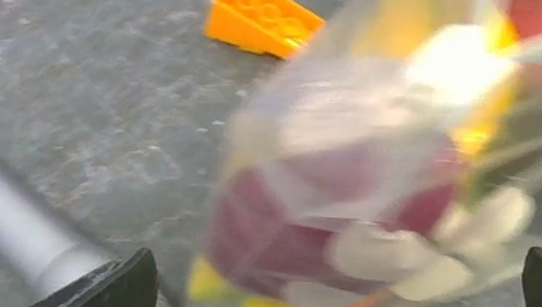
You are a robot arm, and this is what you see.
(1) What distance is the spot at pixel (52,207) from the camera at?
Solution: 14.4 inches.
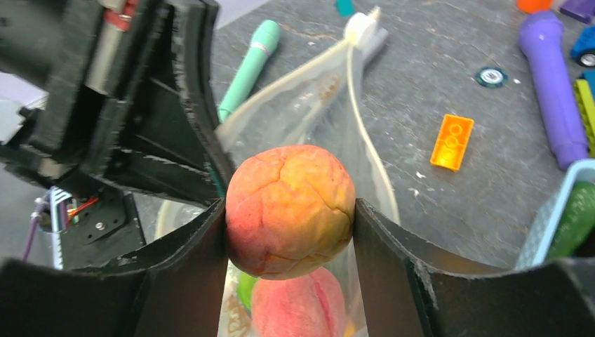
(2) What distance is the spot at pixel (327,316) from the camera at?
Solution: 8.1 inches.
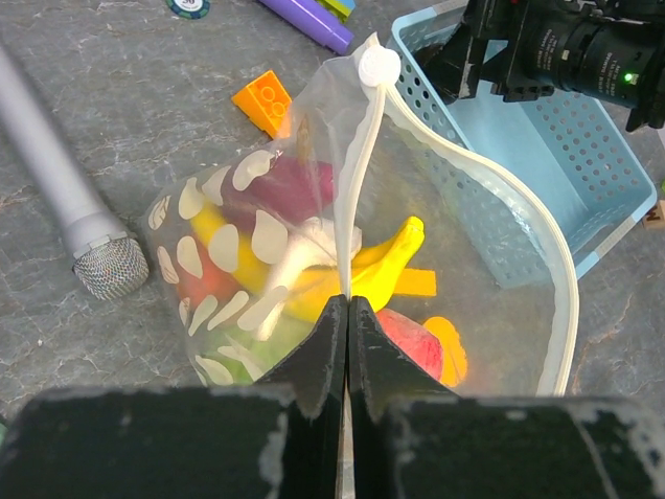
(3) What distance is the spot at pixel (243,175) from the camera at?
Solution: 9.6 inches.
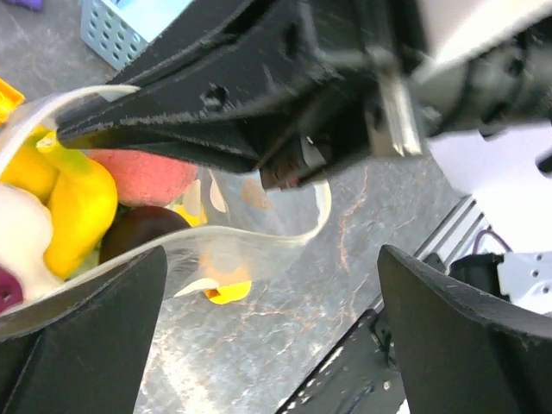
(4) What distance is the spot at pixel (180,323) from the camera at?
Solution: 14.0 inches.
